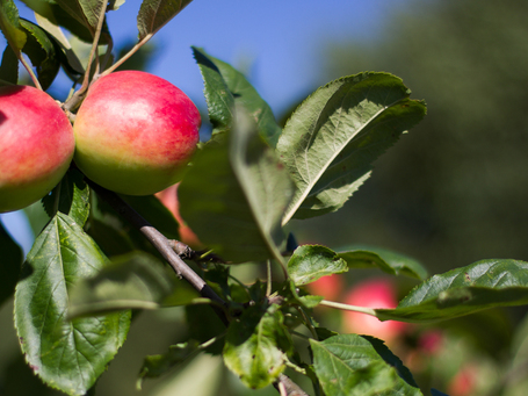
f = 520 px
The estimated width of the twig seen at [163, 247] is 0.007 m.
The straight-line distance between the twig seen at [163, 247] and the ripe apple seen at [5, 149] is 0.080 m.
